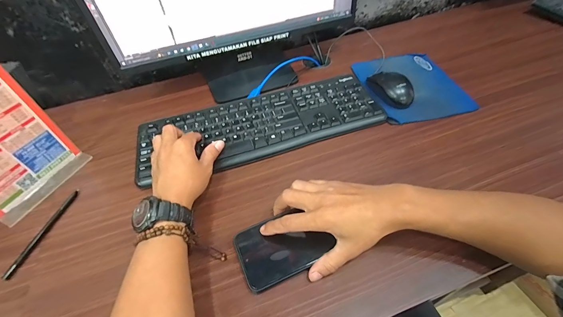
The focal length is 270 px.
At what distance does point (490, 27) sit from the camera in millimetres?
769

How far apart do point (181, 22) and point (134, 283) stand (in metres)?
0.43

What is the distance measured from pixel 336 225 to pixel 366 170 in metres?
0.15

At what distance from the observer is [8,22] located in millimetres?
496

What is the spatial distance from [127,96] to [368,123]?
1.696 feet

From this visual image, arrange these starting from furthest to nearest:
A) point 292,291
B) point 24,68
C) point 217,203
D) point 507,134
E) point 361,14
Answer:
point 361,14, point 24,68, point 507,134, point 217,203, point 292,291

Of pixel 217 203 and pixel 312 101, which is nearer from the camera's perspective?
pixel 217 203

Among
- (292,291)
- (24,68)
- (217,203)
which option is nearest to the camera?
(292,291)

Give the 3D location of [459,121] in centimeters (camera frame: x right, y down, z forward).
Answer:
(31.9, -6.5, 48.1)

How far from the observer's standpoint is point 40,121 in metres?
0.42

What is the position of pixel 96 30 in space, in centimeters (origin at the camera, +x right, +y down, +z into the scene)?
(-31.3, -21.5, 45.4)

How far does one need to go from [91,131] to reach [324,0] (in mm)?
531

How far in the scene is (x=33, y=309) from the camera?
0.33 metres

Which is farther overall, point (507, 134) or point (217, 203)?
point (507, 134)

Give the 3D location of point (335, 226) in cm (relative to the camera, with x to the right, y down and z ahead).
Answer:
(6.1, 7.7, 30.4)

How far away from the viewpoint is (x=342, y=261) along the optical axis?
0.31 meters

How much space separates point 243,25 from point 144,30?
0.18 metres

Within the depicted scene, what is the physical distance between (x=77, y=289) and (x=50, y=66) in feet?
1.61

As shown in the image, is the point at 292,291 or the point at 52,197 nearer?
the point at 292,291

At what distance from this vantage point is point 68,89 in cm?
61.4

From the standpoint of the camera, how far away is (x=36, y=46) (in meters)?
0.54

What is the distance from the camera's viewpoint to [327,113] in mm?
487

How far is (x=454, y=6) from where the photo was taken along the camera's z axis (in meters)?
0.81
